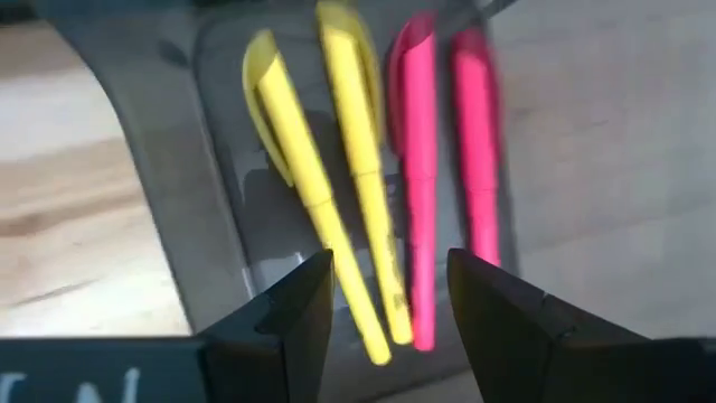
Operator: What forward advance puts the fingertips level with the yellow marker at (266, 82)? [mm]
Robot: 31mm
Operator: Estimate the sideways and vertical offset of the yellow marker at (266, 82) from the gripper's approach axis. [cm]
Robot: Left 4.2cm / up 5.3cm
